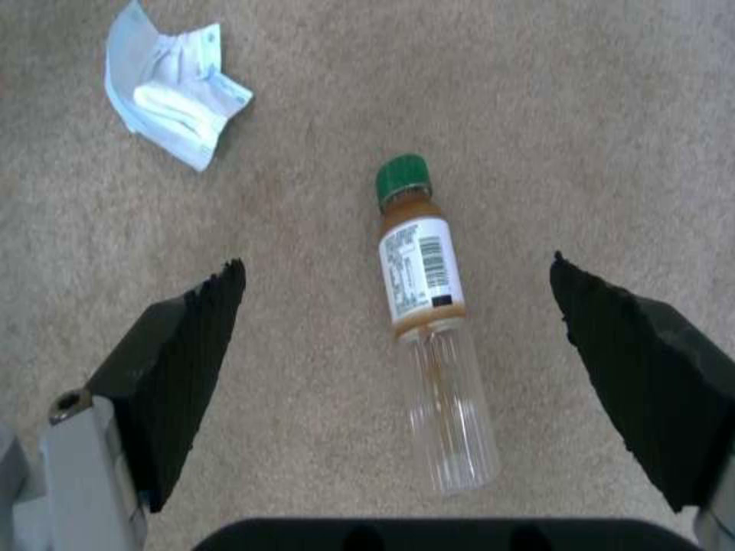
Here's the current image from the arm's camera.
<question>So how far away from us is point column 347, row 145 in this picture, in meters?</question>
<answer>Around 0.312m.</answer>
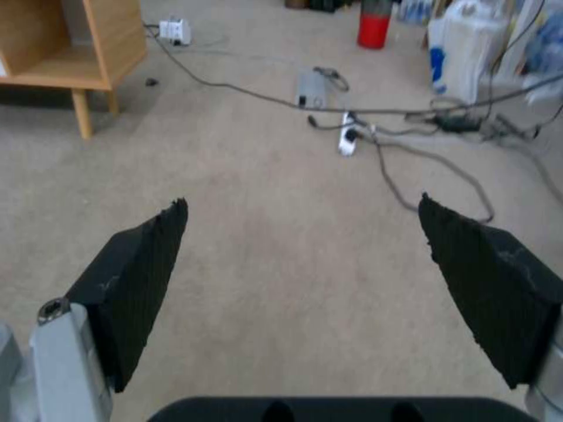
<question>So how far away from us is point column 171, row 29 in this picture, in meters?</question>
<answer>Around 1.689m.</answer>
